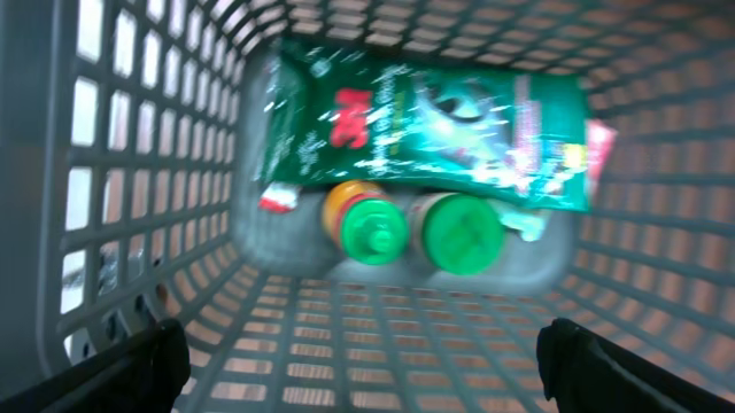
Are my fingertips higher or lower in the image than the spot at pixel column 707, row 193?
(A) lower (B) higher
A

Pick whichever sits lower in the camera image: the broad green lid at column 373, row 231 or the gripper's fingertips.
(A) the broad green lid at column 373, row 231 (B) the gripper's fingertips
B

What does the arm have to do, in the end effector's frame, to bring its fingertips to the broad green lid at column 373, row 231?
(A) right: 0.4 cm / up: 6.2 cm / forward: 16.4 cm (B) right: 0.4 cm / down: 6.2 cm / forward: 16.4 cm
B

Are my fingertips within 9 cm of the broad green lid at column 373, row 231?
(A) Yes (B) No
B

